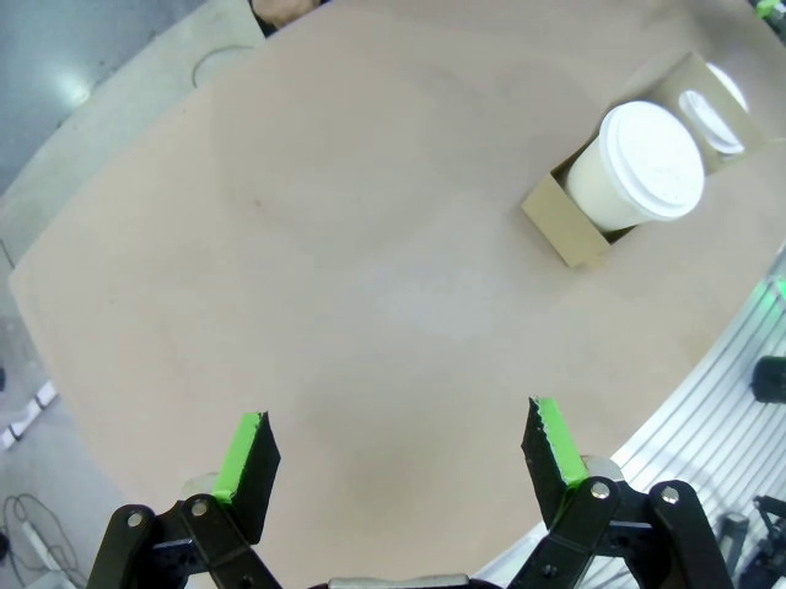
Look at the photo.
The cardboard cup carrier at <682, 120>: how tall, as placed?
~0.210 meters
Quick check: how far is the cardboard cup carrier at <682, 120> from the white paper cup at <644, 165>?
~0.077 meters
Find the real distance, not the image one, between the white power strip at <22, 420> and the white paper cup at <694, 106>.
~1.990 meters
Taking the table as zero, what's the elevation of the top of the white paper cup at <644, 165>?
~0.184 meters
